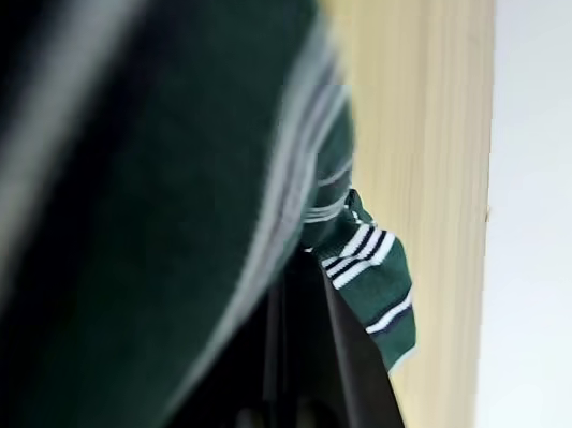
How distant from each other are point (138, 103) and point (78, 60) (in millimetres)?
14

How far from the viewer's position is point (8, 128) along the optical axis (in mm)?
62

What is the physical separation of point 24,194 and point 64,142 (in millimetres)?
13

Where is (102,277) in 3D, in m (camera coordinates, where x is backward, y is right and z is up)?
(-0.069, -0.039, -0.014)

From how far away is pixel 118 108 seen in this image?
71 millimetres

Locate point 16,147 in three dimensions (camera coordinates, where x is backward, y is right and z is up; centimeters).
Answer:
(-6.3, -5.2, 1.3)

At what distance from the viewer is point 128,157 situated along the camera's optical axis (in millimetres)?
72

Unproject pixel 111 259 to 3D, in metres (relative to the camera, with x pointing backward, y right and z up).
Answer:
(-0.070, -0.038, -0.010)

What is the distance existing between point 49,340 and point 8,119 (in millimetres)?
44

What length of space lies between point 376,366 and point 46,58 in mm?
89

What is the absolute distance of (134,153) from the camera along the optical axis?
7.3 centimetres

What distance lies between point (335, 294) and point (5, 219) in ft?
0.220

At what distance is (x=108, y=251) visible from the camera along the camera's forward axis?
7.0 centimetres

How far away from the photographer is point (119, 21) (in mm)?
75

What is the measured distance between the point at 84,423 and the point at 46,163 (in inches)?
2.13

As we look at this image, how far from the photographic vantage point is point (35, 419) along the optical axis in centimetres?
6.5

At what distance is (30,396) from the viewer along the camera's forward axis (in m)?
0.064

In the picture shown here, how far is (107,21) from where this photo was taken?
0.239 ft
